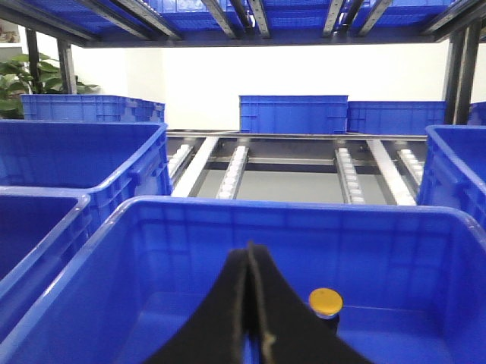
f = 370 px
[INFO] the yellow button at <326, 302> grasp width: 38 mm
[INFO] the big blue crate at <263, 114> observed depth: 1519 mm
